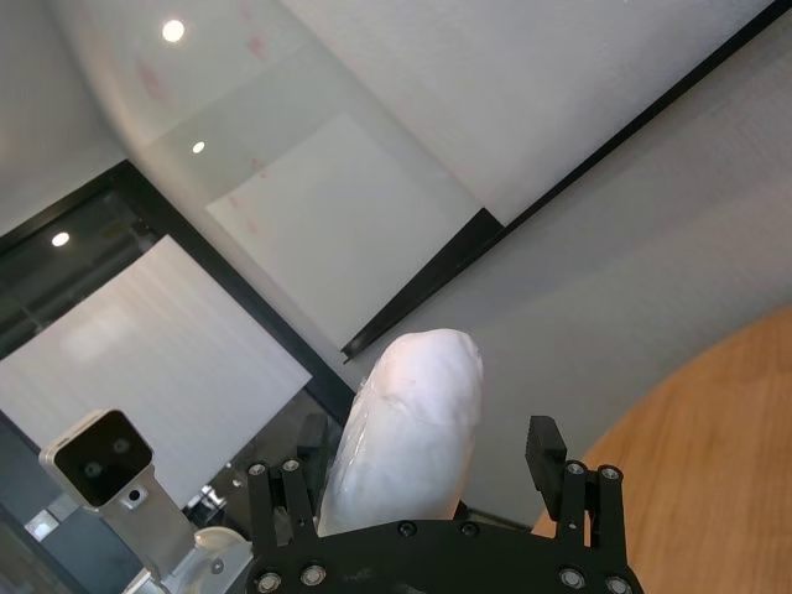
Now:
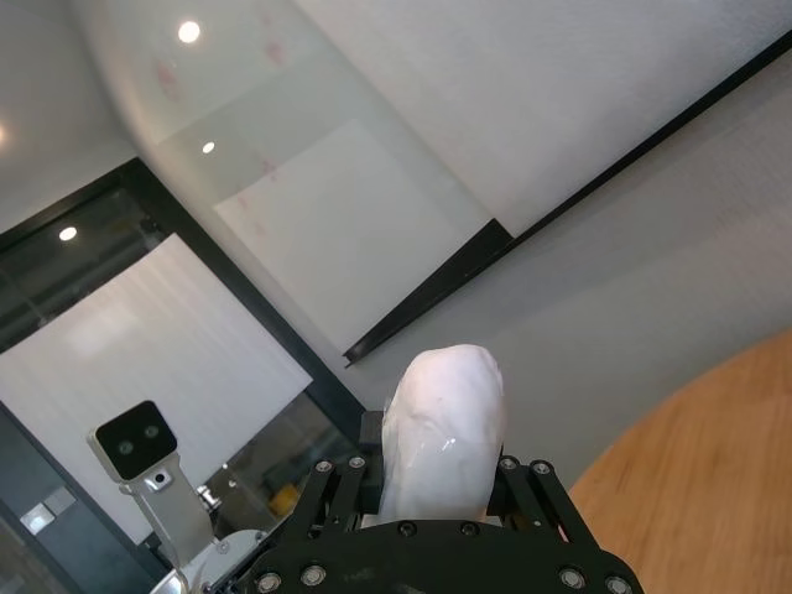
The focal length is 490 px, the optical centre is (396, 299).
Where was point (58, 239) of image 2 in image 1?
[51, 245]
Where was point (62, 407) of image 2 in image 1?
[62, 413]
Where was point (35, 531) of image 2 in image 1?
[40, 538]
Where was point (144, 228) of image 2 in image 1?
[136, 231]
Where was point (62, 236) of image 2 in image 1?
[55, 242]
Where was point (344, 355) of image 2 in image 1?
[342, 351]
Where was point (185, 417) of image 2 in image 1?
[185, 419]
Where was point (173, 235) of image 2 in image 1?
[166, 237]
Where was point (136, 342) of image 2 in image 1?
[134, 345]
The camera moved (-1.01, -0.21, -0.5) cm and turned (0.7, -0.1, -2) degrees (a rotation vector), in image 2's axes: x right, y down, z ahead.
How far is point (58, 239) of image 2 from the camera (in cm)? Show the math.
In image 1: (51, 245)
Lens distortion: small
With the camera's turn undone = (51, 245) rotated by (-0.7, 0.1, 2) degrees = (55, 239)
Parallax in x = 55 - 58 = -3 px, too small to triangulate
Estimated depth: about 226.7 cm
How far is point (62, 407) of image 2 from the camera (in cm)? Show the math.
In image 1: (62, 413)
Lens distortion: small
With the camera's turn undone = (62, 413) rotated by (-0.7, 0.1, 2) degrees = (58, 407)
Parallax in x = 58 - 62 = -4 px, too small to triangulate
Estimated depth: about 208.0 cm
